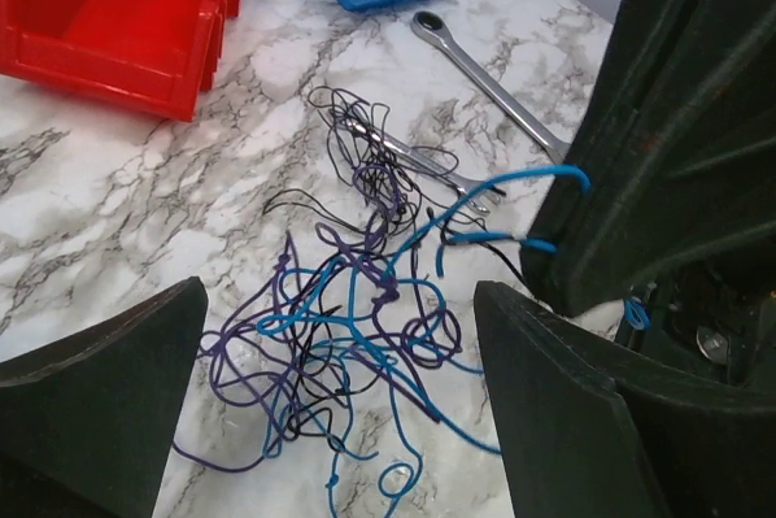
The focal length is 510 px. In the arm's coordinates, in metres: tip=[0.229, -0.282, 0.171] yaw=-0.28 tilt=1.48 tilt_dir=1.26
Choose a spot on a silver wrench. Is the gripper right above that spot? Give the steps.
Silver wrench: pixel (428, 25)
Spot straight below the gripper: (274, 424)
Gap right in the image ≈ 0.109 m
Gap up in the image ≈ 0.370 m
Image right, in the arm's axes = (cos(yaw), sin(yaw)) = (cos(-0.28), sin(-0.28)) = (0.961, -0.276)
Image up, in the arm's axes = (-sin(yaw), cos(yaw)) = (0.276, 0.961)
Move = gap right × image right + gap up × image up = 0.109 × (0.961, -0.276) + 0.370 × (0.276, 0.961) = (0.207, 0.325) m
Goal = tip + move = (0.229, -0.282) + (0.207, 0.325) = (0.436, 0.043) m
Distance to move = √(0.207² + 0.325²) = 0.385 m
Lined up (within 0.02 m)? 0.385 ≥ 0.02, so no
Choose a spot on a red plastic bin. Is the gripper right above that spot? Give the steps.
Red plastic bin: pixel (114, 4)
Spot straight below the gripper: (274, 424)
Gap right in the image ≈ -0.154 m
Gap up in the image ≈ 0.295 m
Image right, in the arm's axes = (cos(yaw), sin(yaw)) = (cos(-0.28), sin(-0.28)) = (0.961, -0.276)
Image up, in the arm's axes = (-sin(yaw), cos(yaw)) = (0.276, 0.961)
Move = gap right × image right + gap up × image up = -0.154 × (0.961, -0.276) + 0.295 × (0.276, 0.961) = (-0.067, 0.326) m
Goal = tip + move = (0.229, -0.282) + (-0.067, 0.326) = (0.162, 0.044) m
Distance to move = √((-0.067)² + 0.326²) = 0.333 m
Lined up (within 0.02 m)? 0.333 ≥ 0.02, so no
